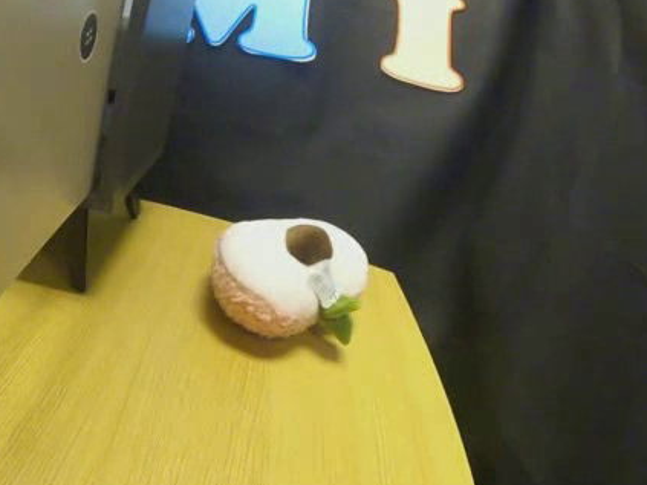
Q: How far back from the lens is the wooden table near (x=121, y=458), in centimeters?
A: 26 cm
Q: How far back from the lens is the spot at pixel (x=462, y=184), in centimeters?
A: 90 cm
Q: How far back from the lens is the spot at pixel (x=80, y=78), in centimeters?
A: 29 cm
Q: How far back from the lens is the spot at pixel (x=299, y=52), in centimeters?
A: 81 cm
Q: How far back from the lens is the spot at pixel (x=409, y=473), in centimeters?
A: 36 cm
Q: How far back from the lens is the spot at pixel (x=347, y=314), in centimeters?
A: 48 cm
Q: Depth of the spot at pixel (x=81, y=378) from the viewer, in centimeters?
A: 32 cm
